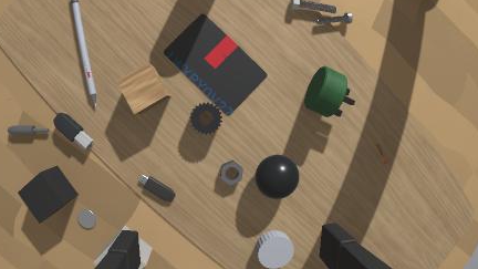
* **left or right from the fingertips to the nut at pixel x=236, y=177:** Right.
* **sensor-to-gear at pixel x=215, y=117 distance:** 10.4 inches.
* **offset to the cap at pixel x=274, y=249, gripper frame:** Right: 2.2 inches, then down: 3.0 inches, then forward: 6.1 inches.
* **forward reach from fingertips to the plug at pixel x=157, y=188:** 6.5 inches.
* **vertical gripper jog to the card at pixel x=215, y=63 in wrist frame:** Up: 3.9 inches.
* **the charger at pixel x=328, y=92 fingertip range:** 6.8 inches.
